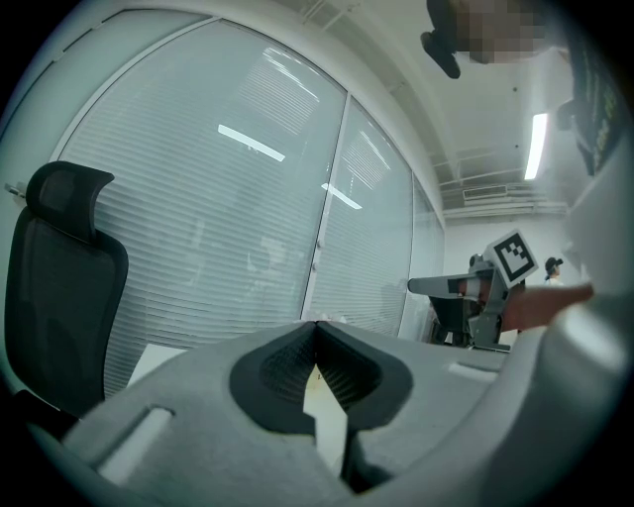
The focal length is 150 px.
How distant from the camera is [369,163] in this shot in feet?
2.939

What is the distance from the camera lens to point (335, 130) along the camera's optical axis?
2.311ft

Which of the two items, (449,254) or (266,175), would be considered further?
(449,254)

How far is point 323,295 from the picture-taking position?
0.644 m

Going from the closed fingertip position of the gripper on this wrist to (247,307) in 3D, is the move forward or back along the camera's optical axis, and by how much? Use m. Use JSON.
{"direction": "forward", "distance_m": 0.349}

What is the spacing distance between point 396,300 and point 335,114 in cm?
141.5

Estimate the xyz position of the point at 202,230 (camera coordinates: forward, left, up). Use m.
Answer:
(0.382, 0.345, 0.064)

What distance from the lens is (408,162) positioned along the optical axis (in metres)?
1.403

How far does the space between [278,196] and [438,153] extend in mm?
3431

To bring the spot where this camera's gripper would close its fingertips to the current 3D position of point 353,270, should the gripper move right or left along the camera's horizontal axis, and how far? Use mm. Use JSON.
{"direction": "right", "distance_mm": 177}

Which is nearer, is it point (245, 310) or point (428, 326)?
point (245, 310)

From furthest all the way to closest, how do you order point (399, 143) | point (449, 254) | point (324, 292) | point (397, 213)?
point (449, 254) > point (399, 143) > point (397, 213) > point (324, 292)

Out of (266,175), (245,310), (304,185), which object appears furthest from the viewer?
(304,185)

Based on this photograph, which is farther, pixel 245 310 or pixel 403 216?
pixel 403 216

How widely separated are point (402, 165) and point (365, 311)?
1.449 metres

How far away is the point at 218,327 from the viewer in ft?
1.307

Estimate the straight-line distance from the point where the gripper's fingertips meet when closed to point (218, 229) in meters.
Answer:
0.452

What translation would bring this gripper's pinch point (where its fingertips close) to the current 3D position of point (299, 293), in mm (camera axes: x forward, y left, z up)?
(467, 80, -114)

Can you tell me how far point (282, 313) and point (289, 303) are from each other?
46 mm

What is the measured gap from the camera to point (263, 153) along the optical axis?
0.483 m

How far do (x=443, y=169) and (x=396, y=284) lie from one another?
3.125 m

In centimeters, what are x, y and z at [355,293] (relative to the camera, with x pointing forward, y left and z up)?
(77.8, -20.1, -22.9)

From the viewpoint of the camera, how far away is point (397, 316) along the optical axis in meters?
1.158

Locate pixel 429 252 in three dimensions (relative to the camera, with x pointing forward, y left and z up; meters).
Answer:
(1.807, -1.557, -0.009)

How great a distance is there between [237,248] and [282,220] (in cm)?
19.0

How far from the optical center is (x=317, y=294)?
623mm

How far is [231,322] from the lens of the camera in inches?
16.71
